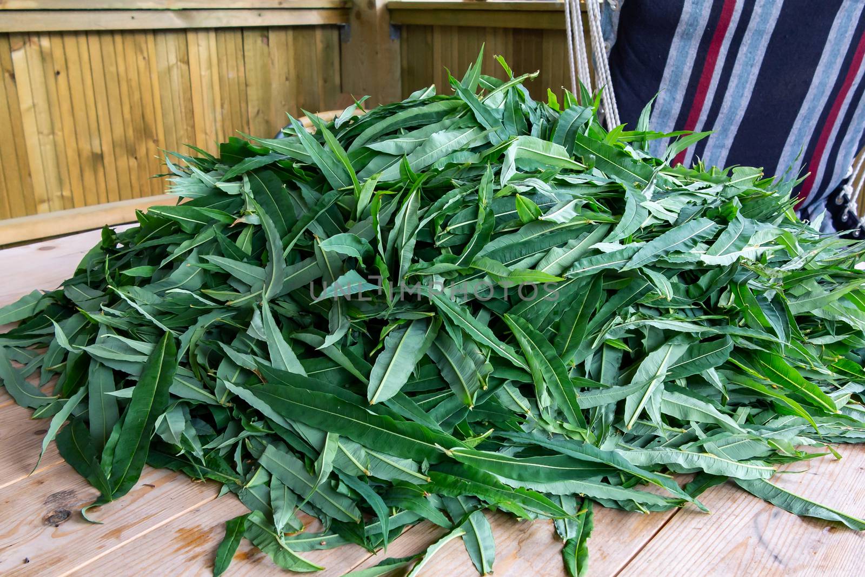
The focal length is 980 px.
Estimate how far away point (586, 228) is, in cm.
73.4
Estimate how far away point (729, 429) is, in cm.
72.1
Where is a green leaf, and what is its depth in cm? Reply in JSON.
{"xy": [144, 416], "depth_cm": 71.0}
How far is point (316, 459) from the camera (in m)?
0.694
